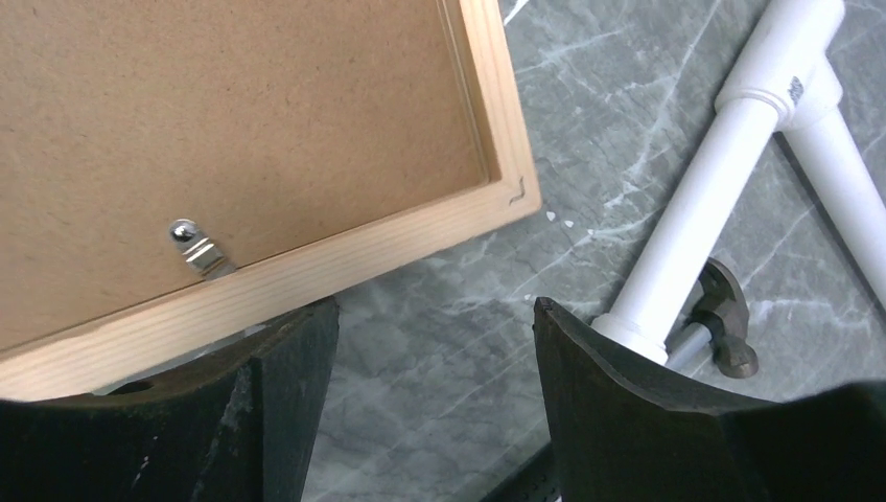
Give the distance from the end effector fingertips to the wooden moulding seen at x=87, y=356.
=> about 9.3 cm
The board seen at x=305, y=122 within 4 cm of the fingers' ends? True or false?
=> false
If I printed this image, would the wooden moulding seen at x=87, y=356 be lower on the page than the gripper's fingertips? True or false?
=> true
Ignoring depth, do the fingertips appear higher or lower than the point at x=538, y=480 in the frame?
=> higher
